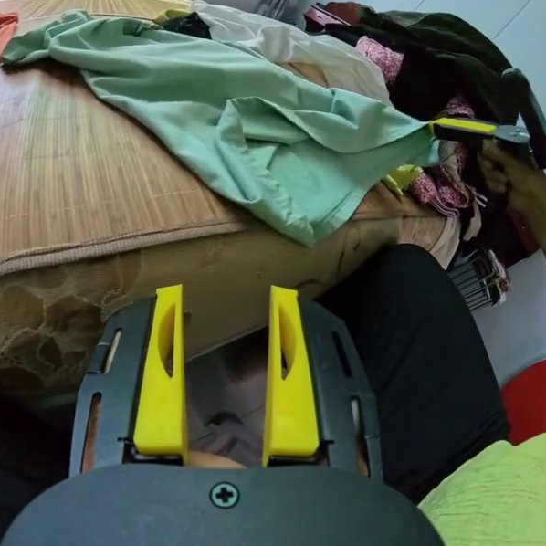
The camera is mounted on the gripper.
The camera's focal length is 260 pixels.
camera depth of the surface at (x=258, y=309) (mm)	324
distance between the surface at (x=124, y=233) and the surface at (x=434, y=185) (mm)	855
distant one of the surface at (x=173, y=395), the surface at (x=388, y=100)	surface at (x=388, y=100)
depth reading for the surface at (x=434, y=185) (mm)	712
